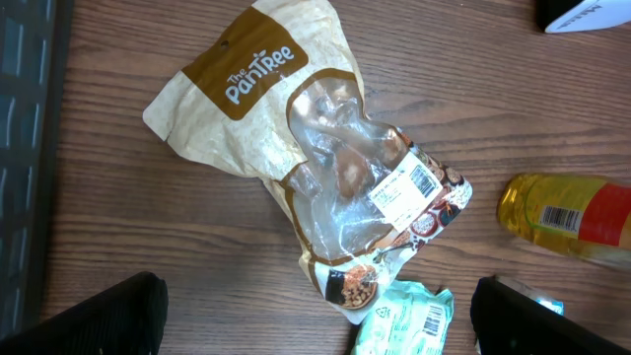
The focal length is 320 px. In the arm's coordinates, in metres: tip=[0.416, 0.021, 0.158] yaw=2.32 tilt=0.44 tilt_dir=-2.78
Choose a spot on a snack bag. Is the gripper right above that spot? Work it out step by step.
Snack bag: pixel (257, 113)
Where the gripper would land: (279, 209)
Gap right in the picture ≈ -0.017 m
Gap up in the picture ≈ 0.067 m
Picture right, in the arm's axes = (cos(yaw), sin(yaw)) = (cos(2.32), sin(2.32)) = (-0.681, 0.732)
Picture up, in the arm's axes = (-sin(yaw), cos(yaw)) = (-0.732, -0.681)
Move = gap right × picture right + gap up × picture up = -0.017 × (-0.681, 0.732) + 0.067 × (-0.732, -0.681) = (-0.037, -0.058) m
New position = tip + move = (0.416, 0.021) + (-0.037, -0.058) = (0.379, -0.037) m
Distance to move = √((-0.037)² + (-0.058)²) = 0.069 m
Lined up (within 0.02 m)? 0.069 ≥ 0.02, so no
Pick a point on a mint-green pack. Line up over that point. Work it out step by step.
Mint-green pack: pixel (408, 319)
Where the gripper would land: (279, 209)
Gap right in the picture ≈ 0.104 m
Gap up in the picture ≈ -0.088 m
Picture right, in the arm's axes = (cos(yaw), sin(yaw)) = (cos(2.32), sin(2.32)) = (-0.681, 0.732)
Picture up, in the arm's axes = (-sin(yaw), cos(yaw)) = (-0.732, -0.681)
Move = gap right × picture right + gap up × picture up = 0.104 × (-0.681, 0.732) + (-0.088) × (-0.732, -0.681) = (-0.006, 0.136) m
New position = tip + move = (0.416, 0.021) + (-0.006, 0.136) = (0.410, 0.157) m
Distance to move = √((-0.006)² + 0.136²) = 0.136 m
Lined up before moving (within 0.02 m)? 0.136 ≥ 0.02, so no
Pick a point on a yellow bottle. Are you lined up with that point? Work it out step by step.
Yellow bottle: pixel (566, 211)
Where the gripper would land: (279, 209)
Gap right in the picture ≈ 0.202 m
Gap up in the picture ≈ 0.004 m
Picture right, in the arm's axes = (cos(yaw), sin(yaw)) = (cos(2.32), sin(2.32)) = (-0.681, 0.732)
Picture up, in the arm's axes = (-sin(yaw), cos(yaw)) = (-0.732, -0.681)
Move = gap right × picture right + gap up × picture up = 0.202 × (-0.681, 0.732) + 0.004 × (-0.732, -0.681) = (-0.140, 0.145) m
New position = tip + move = (0.416, 0.021) + (-0.140, 0.145) = (0.276, 0.166) m
Distance to move = √((-0.140)² + 0.145²) = 0.202 m
Lined up (within 0.02 m)? 0.202 ≥ 0.02, so no
